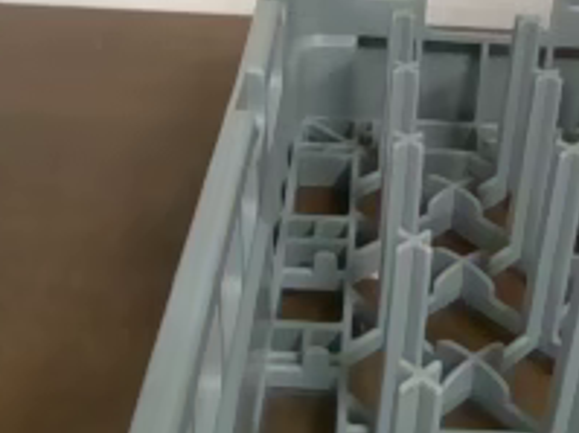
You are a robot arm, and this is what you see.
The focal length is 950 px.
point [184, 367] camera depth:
191 mm
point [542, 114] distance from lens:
367 mm
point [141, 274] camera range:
395 mm
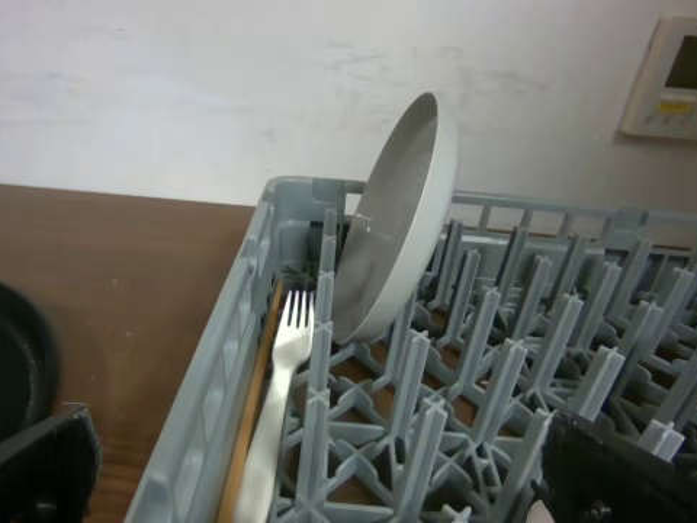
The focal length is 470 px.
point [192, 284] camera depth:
449 mm
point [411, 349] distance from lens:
261 mm
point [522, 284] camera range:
468 mm
